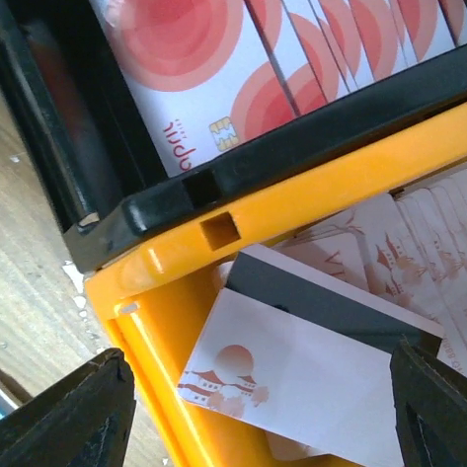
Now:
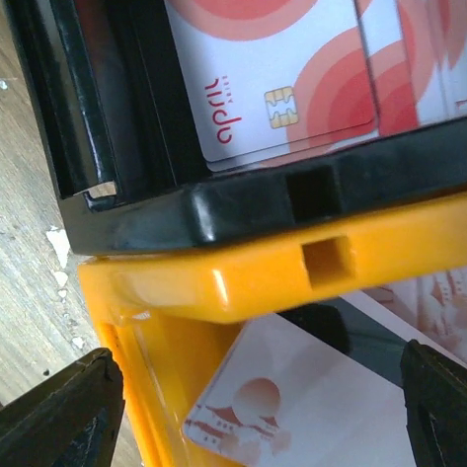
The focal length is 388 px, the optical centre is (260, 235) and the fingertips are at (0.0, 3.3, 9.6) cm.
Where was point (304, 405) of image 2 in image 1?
[274, 363]
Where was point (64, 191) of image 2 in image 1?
[65, 227]
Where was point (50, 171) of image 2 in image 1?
[53, 214]
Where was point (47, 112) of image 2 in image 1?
[45, 172]
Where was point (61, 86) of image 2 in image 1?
[52, 152]
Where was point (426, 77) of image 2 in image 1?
[334, 87]
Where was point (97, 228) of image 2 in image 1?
[88, 247]
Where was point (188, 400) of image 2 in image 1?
[179, 369]
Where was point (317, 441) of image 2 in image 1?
[291, 392]
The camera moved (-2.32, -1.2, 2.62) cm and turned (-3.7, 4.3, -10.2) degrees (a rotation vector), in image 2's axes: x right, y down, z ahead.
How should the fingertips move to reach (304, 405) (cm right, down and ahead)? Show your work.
In image 1: (274, 363)
Lens distortion: small
With the camera's turn undone = (274, 363) rotated by (3.7, -4.3, 10.2) degrees = (225, 334)
Parallax in x = 225 - 304 = -79 px
Pixels from centre = 225 - 260 = -35 px
Depth = (focal length · move right - pixels from centre · move ahead) / parallax = (388 · (-2.32) - (-35) · 2.62) / (-79) = (-900.16 - (-91.7)) / (-79) = -808.46 / (-79) = 10.2 cm
Right of the camera = (x - centre x) · depth / focal length = (304 - 260) · 10.2 / 388 = 1.2 cm
Down from the camera = (y - centre y) · depth / focal length = (405 - 235) · 10.2 / 388 = 4.5 cm
From the fingertips = (right, down, depth) - fingertips = (1.2, 4.5, 10.2) - (0.0, 3.3, 9.6) = (1.2, 1.2, 0.6) cm
Between the fingers? maybe
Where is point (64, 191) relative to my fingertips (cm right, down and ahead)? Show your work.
In image 1: (65, 227)
Lens distortion: small
With the camera's turn undone = (65, 227) rotated by (3.7, -4.3, 10.2) degrees = (33, 162)
Parallax in x = 33 - 64 = -31 px
Pixels from centre = 33 - 260 = -227 px
Depth = (focal length · move right - pixels from centre · move ahead) / parallax = (388 · (-2.32) - (-227) · 2.62) / (-31) = (-900.16 - (-594.74)) / (-31) = -305.42 / (-31) = 9.9 cm
Right of the camera = (x - centre x) · depth / focal length = (64 - 260) · 9.9 / 388 = -5.0 cm
Down from the camera = (y - centre y) · depth / focal length = (191 - 235) · 9.9 / 388 = -1.1 cm
From the fingertips = (right, down, depth) - fingertips = (-5.0, -1.1, 9.9) - (0.0, 3.3, 9.6) = (-5.0, -4.4, 0.3) cm
Between the fingers? no
